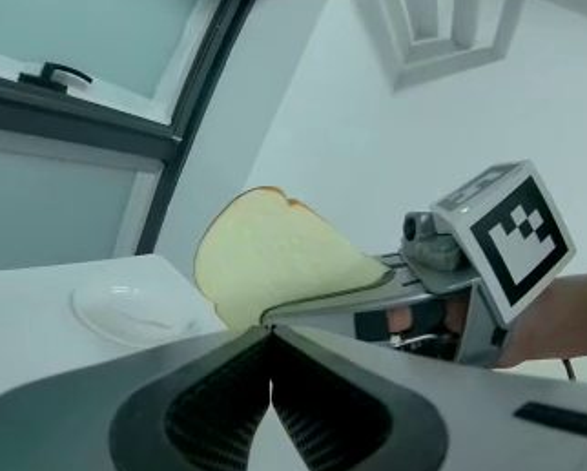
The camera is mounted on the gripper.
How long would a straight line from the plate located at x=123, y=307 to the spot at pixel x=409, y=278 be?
roughly 13.7 inches
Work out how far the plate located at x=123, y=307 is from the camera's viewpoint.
roughly 13.1 inches
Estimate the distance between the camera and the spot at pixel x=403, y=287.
roughly 6.4 inches
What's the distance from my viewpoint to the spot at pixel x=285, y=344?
roughly 4.1 inches
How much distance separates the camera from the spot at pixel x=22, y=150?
roughly 17.9 inches
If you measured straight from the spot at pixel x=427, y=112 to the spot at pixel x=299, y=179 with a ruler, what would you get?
roughly 36.0 inches
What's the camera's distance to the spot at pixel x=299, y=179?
roughly 37.5 inches
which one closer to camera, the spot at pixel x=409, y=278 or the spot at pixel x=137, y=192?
the spot at pixel x=409, y=278
